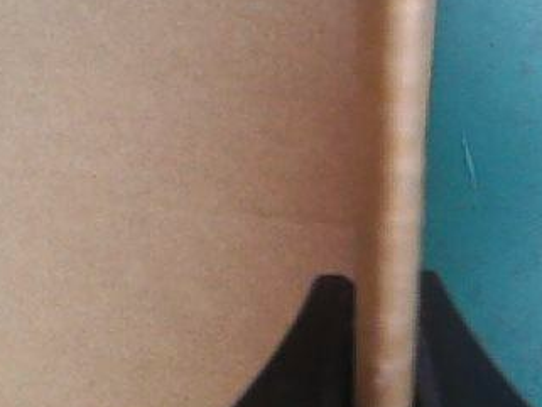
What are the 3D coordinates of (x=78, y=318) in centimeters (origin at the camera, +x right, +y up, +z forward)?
(-4.3, -2.5, 19.9)

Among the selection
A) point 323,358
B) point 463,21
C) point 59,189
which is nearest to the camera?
point 323,358

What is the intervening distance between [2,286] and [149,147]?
0.160ft

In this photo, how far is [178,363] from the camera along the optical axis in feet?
0.644

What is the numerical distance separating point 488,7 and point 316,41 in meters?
0.036

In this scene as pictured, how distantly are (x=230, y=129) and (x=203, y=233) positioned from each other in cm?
2.4

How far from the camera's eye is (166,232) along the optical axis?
0.188 metres

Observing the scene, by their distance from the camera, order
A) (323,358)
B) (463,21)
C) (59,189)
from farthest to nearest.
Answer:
(59,189)
(463,21)
(323,358)

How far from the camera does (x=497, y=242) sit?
7.00 inches

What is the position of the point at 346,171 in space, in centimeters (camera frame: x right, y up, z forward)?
(1.6, 0.7, 17.5)

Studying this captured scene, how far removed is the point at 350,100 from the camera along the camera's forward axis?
0.170 meters

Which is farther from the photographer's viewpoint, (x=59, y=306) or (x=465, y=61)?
(x=59, y=306)

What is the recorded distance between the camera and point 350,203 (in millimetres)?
177

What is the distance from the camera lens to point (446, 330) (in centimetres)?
10.1

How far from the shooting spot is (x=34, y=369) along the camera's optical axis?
0.672 feet

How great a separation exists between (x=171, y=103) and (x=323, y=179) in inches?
1.41

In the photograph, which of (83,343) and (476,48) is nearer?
(476,48)

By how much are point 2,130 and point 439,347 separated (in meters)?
0.125

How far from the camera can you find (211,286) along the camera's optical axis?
189 mm

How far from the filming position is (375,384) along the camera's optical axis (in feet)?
0.314

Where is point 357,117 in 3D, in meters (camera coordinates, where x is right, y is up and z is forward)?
(0.018, 0.018, 0.171)
